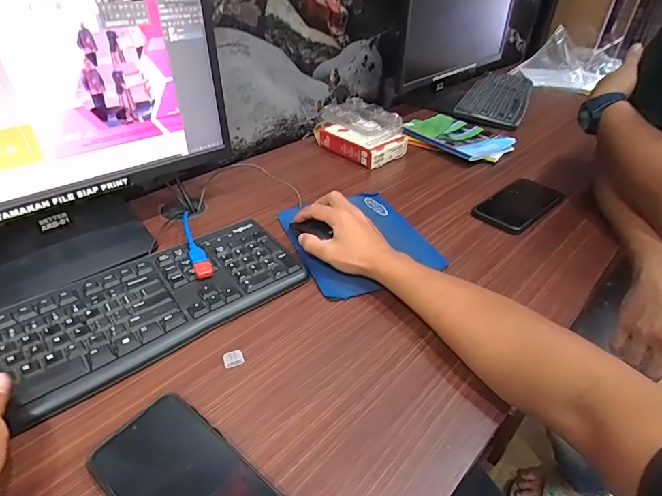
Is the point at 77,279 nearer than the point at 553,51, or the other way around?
the point at 77,279

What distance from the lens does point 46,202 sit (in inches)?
18.63

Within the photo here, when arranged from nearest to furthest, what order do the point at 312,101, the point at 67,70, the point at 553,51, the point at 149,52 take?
the point at 67,70 → the point at 149,52 → the point at 312,101 → the point at 553,51

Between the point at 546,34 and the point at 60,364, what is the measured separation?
167.8cm

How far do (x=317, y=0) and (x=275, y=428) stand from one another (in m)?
0.76

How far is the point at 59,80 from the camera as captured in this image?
43.2cm

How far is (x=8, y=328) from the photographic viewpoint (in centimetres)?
39.9

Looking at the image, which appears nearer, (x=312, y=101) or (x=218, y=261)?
(x=218, y=261)

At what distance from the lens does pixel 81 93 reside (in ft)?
1.48

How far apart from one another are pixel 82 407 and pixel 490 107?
39.41 inches

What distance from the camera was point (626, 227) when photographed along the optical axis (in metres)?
0.57

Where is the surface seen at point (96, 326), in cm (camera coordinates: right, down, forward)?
(-24.1, 8.0, 40.6)

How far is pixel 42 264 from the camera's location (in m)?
0.49

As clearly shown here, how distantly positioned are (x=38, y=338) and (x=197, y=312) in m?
0.15

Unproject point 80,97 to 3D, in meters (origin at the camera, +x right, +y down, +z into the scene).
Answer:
(-0.286, -0.171, 0.451)

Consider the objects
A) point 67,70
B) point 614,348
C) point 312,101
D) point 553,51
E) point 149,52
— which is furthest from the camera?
point 553,51

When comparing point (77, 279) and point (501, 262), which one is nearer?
point (77, 279)

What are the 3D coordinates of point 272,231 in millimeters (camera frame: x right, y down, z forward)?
(-86, -24, 588)

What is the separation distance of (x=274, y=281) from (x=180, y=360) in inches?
5.26

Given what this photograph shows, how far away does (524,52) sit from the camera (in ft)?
4.98

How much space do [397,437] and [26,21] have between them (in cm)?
53.3

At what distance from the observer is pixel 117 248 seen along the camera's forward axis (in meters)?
0.52

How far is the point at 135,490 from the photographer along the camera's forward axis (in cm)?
29.1
